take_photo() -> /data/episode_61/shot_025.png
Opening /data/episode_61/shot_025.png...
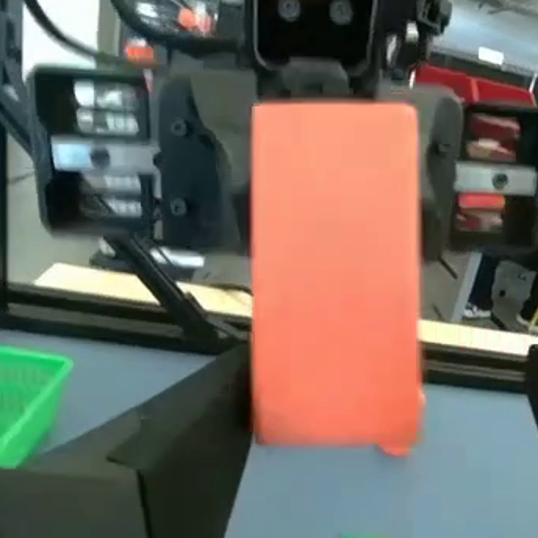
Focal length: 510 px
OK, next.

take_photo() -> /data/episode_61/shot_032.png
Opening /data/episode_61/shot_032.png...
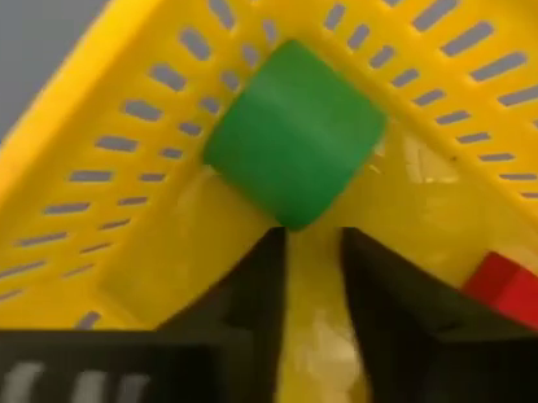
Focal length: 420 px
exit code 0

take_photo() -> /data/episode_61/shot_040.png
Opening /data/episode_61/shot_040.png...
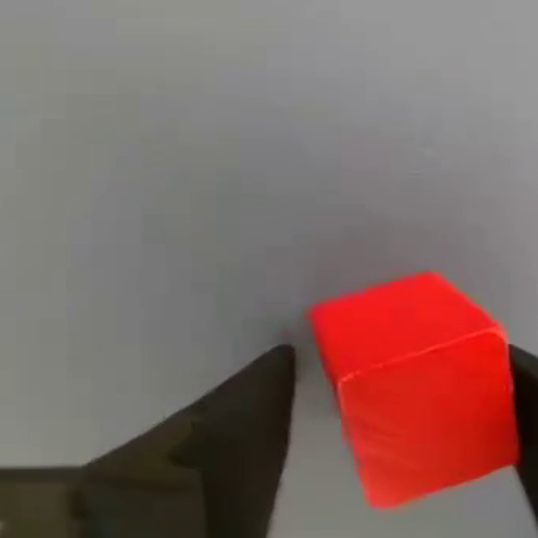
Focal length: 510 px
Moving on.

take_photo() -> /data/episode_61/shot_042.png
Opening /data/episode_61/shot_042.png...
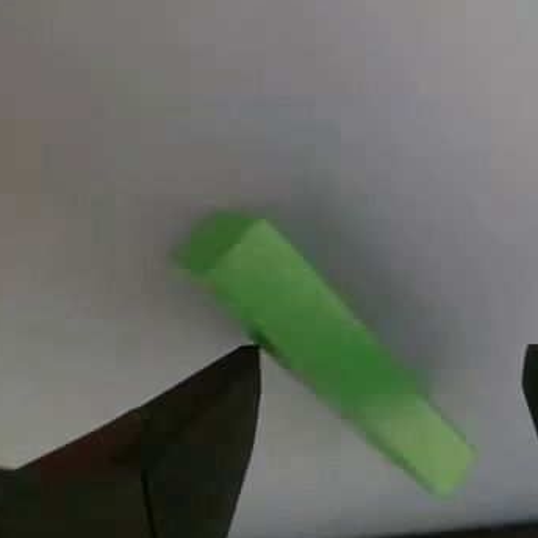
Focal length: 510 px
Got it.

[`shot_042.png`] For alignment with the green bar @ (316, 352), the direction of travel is left.
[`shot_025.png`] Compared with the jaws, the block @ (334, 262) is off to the left.
